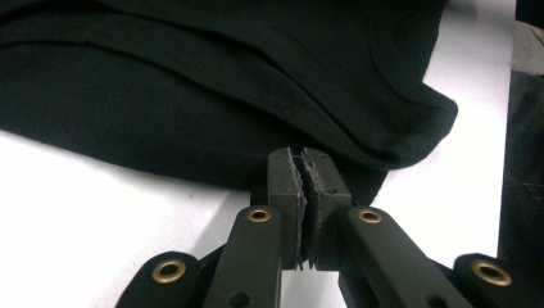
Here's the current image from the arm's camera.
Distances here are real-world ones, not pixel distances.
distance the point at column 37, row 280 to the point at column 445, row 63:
0.24 m.
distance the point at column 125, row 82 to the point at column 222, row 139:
0.06 m.
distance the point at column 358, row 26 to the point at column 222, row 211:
0.14 m.
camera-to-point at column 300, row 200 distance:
0.08 m.
